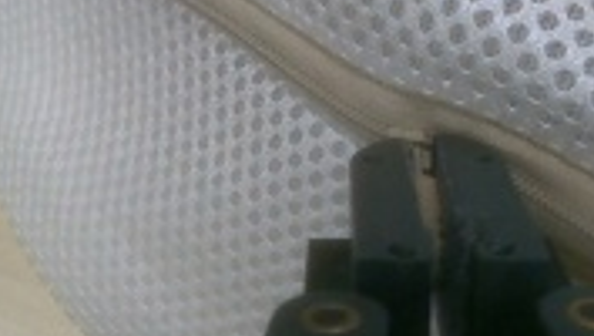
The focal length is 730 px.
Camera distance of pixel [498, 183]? 8.5 centimetres.
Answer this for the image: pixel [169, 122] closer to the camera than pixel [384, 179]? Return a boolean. False
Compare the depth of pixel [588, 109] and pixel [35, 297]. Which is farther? Pixel [35, 297].
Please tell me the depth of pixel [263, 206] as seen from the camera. 12.8 centimetres.
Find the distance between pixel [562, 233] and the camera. 9.6 centimetres.
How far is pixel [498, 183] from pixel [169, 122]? 7.5 centimetres.
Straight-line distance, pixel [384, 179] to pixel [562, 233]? 2.7 centimetres.
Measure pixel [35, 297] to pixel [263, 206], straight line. 10.5 centimetres.
